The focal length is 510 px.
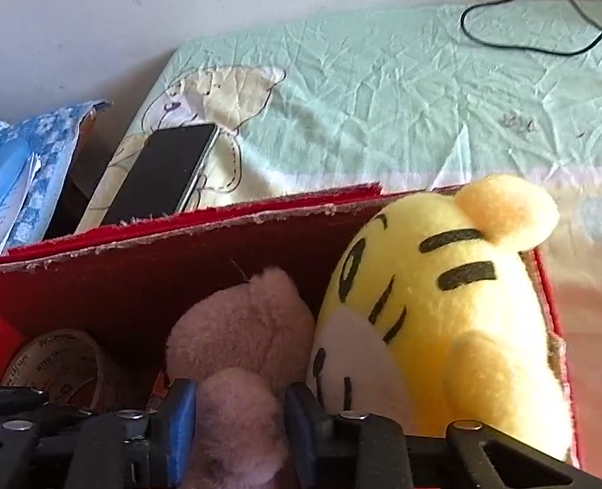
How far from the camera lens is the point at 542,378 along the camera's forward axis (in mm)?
116

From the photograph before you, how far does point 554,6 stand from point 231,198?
41.8cm

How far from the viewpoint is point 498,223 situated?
14.1 centimetres

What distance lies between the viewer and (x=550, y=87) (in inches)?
16.09

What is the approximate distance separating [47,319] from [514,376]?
0.852 feet

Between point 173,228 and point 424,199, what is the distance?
110mm

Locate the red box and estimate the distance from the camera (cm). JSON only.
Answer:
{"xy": [128, 292], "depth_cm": 24.8}

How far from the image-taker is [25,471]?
7.2 cm

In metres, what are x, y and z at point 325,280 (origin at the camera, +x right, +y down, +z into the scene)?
(0.011, 0.016, 0.228)

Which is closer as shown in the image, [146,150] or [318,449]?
[318,449]

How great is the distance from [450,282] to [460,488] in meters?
0.06

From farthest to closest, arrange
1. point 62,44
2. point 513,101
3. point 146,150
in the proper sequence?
point 62,44 → point 146,150 → point 513,101

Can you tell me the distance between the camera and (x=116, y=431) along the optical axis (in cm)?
8.9

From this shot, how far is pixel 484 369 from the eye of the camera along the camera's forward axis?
11.4 cm

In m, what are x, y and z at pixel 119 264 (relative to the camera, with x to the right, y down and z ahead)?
(-0.084, 0.009, 0.231)

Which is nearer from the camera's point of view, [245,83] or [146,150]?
[146,150]

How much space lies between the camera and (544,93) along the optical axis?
0.41 meters

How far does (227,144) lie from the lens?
455 millimetres

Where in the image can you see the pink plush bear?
(240, 369)
